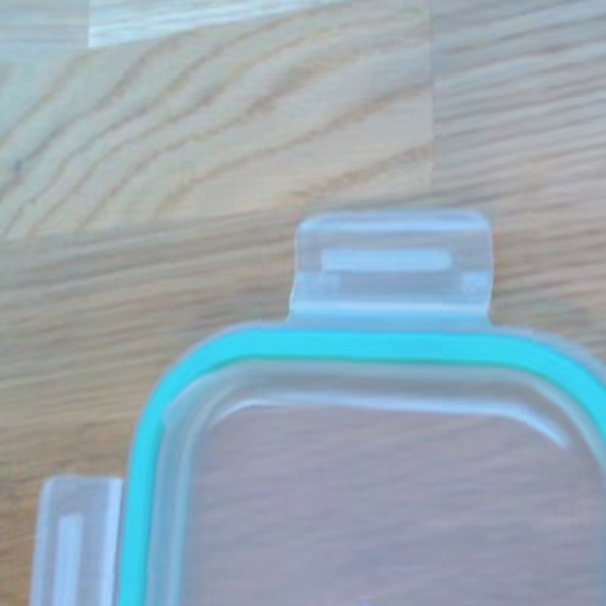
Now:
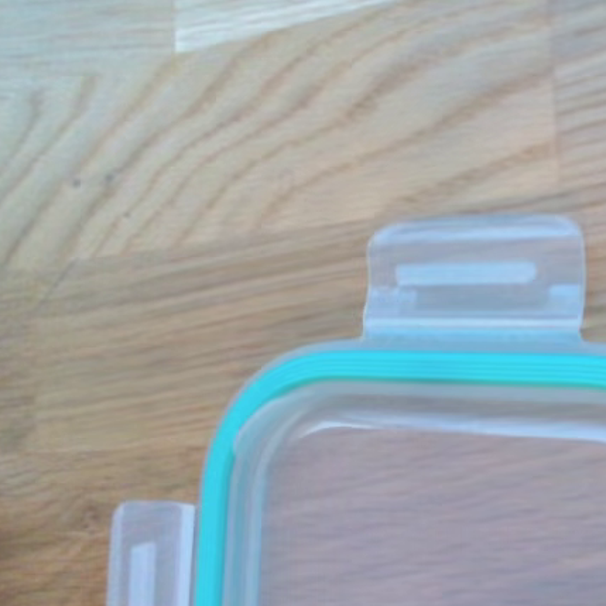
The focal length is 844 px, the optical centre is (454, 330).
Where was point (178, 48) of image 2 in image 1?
[91, 44]
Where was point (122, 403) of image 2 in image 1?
[22, 379]
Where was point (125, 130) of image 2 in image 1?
[35, 120]
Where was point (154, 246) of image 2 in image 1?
[59, 230]
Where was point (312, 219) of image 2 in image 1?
[211, 209]
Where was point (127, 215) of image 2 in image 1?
[34, 200]
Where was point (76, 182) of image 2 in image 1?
out of view
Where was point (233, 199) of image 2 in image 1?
[137, 188]
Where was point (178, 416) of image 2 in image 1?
[77, 391]
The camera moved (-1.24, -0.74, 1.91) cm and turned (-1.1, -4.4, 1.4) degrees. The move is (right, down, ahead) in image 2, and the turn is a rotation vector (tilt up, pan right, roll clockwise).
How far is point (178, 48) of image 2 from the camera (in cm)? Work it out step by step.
Match in image 1: (91, 44)
Lens distortion: small
With the camera's turn undone = (91, 44) rotated by (1.1, 4.4, -1.4) degrees = (157, 43)
Shift in x = 157 − 178 = -21 px
Pixels from centre = 157 − 454 = -297 px
Depth = (focal length × move right − pixels from centre × move ahead) / shift = (844 × (-1.24) − (-297) × 1.91) / (-21) = (-1046.56 − (-567.27)) / (-21) = -479.29 / (-21) = 22.8 cm
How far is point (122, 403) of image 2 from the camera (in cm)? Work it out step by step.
Match in image 1: (22, 379)
Lens distortion: small
With the camera's turn undone = (22, 379) rotated by (1.1, 4.4, -1.4) degrees = (102, 371)
Shift in y = 371 − 403 = -32 px
Pixels from centre = 371 − 330 = 41 px
Depth = (focal length × move down − pixels from centre × move ahead) / shift = (844 × (-0.74) − 41 × 1.91) / (-32) = (-624.56 − 78.31) / (-32) = -702.87 / (-32) = 22.0 cm
